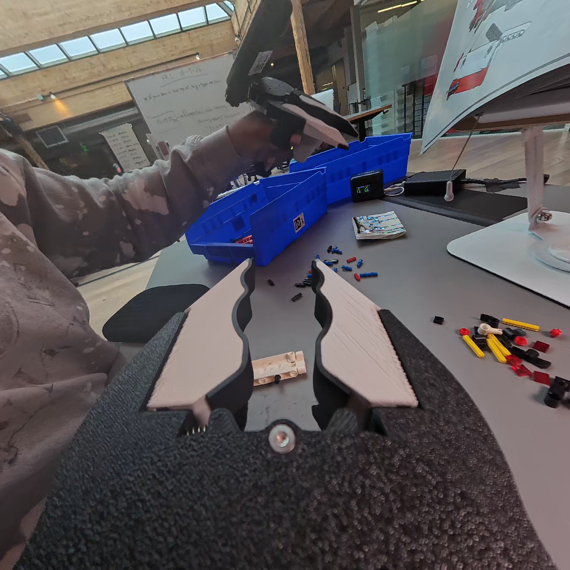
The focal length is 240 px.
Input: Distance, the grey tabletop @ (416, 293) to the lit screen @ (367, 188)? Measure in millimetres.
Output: Roughly 380 mm.
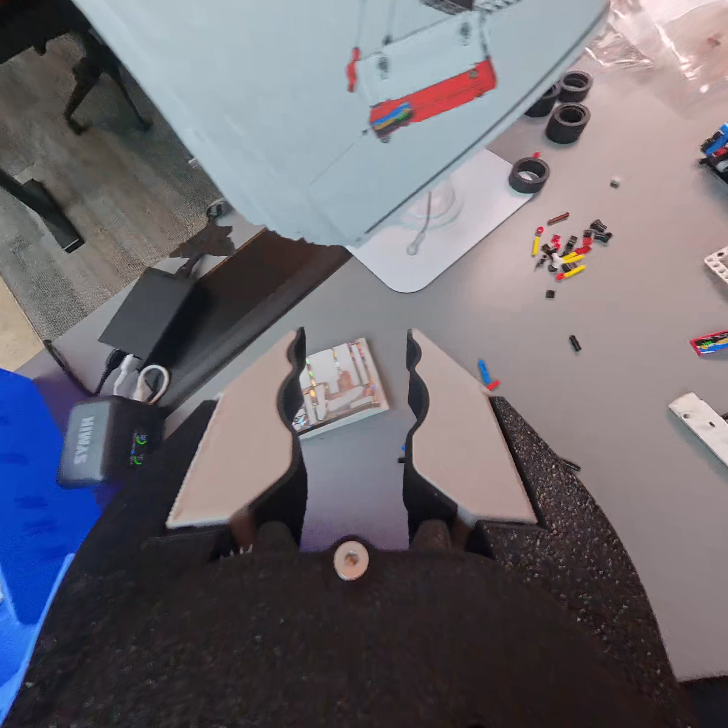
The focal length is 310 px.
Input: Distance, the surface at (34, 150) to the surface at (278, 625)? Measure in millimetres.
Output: Roughly 2576 mm.
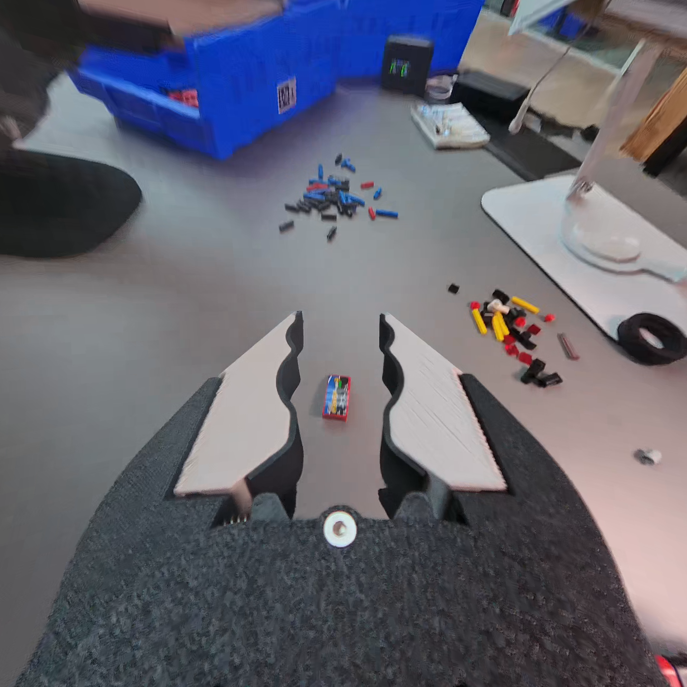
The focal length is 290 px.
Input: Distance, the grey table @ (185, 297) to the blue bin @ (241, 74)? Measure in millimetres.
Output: Roughly 251 mm.
